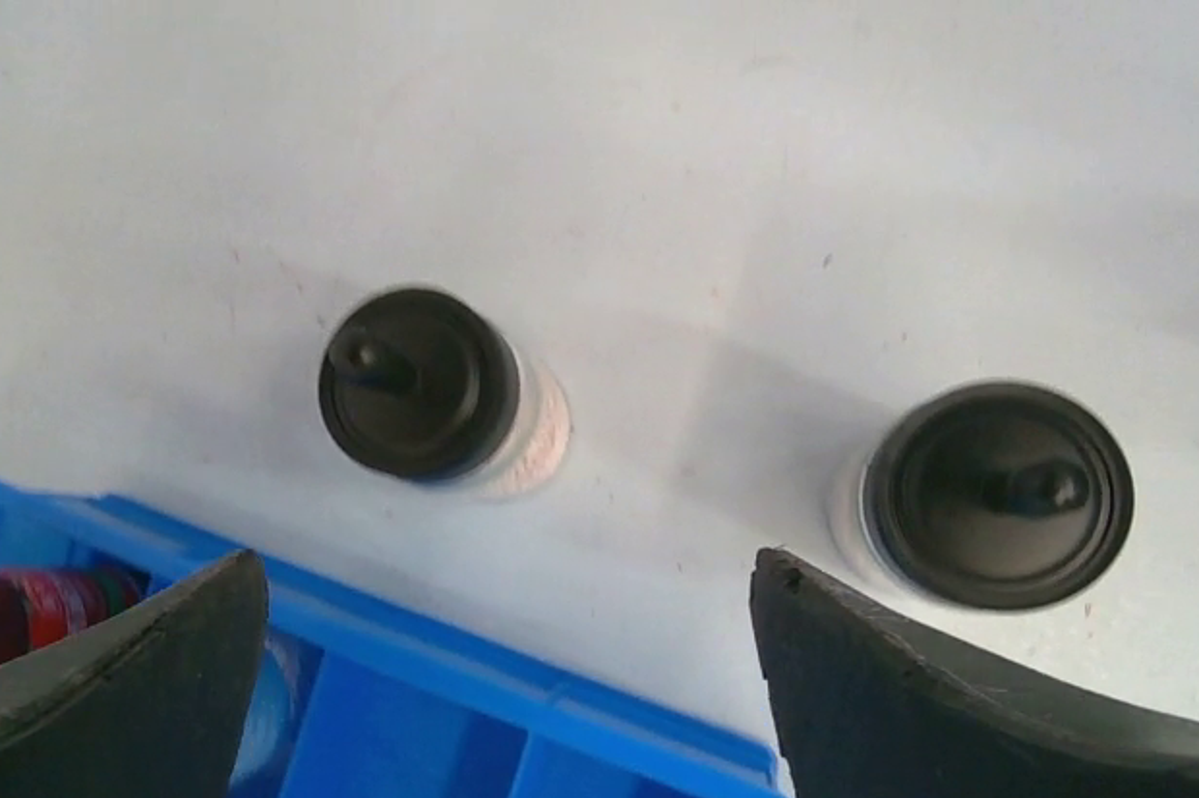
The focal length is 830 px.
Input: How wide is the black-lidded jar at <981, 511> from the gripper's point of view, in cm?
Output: 5.9 cm
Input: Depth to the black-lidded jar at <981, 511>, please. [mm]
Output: 213 mm
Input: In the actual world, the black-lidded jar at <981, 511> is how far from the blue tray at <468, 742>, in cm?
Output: 22.3 cm
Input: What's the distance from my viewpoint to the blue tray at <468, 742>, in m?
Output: 0.352 m
